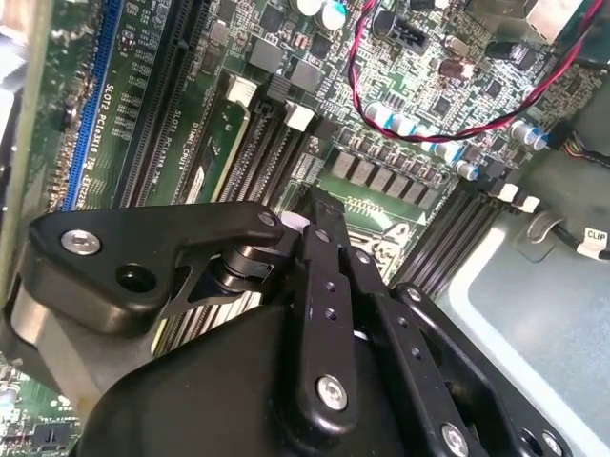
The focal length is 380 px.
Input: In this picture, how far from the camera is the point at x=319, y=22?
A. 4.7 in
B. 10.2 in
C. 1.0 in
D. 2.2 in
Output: A
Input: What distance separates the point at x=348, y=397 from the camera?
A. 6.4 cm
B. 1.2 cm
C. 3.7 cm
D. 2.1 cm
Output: A
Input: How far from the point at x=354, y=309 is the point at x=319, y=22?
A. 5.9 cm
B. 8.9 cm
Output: B
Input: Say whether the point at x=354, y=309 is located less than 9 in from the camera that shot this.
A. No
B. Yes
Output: B
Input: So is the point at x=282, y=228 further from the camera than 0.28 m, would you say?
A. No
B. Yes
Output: A
